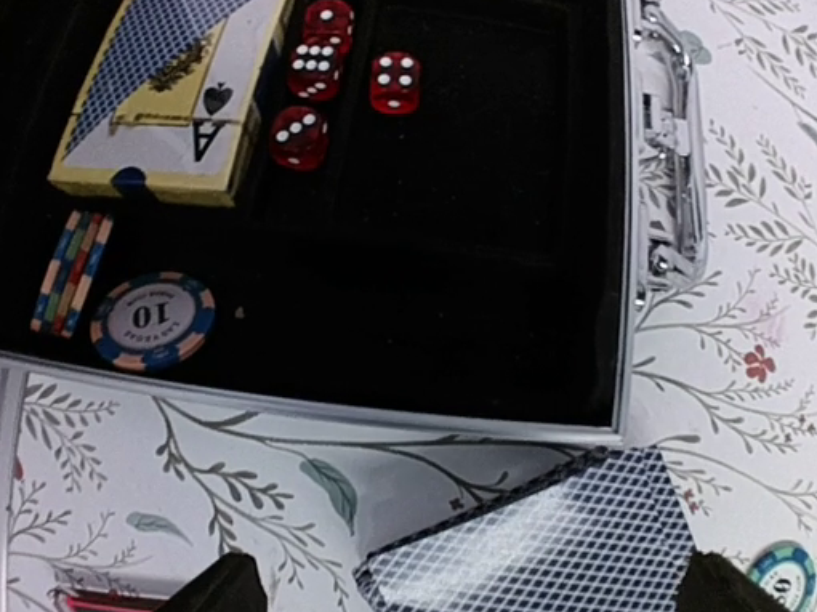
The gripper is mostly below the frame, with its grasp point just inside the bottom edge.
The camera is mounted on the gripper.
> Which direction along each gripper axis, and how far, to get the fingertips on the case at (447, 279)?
7 millimetres left; 26 millimetres up; 88 millimetres forward.
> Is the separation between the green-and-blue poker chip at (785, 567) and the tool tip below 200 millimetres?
Yes.
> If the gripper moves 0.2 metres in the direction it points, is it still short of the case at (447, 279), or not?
No.
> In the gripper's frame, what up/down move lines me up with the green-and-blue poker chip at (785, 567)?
80 millimetres down.
